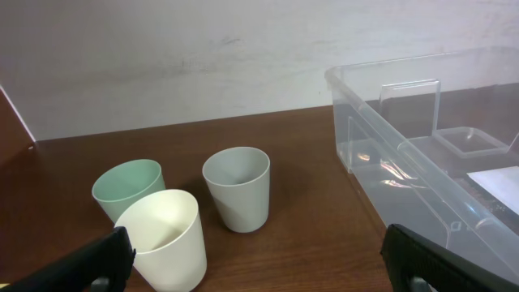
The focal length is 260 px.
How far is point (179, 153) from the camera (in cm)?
51.0
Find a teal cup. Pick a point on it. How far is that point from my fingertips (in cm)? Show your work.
Where the fingertips would meet: pixel (257, 240), depth ≈ 9.5 cm
Teal cup: pixel (132, 181), depth ≈ 33.7 cm
Ahead = object depth - fingertip depth = 33.7 - 9.5 = 24.2 cm
Right of the fingertips ≈ -16.3 cm
Down from the fingertips ≈ 1.1 cm
Distance = √(ahead² + right² + down²) = √(24.2² + (-16.3)² + 1.1²) = 29.2 cm
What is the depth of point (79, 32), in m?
0.542
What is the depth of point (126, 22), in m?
0.536
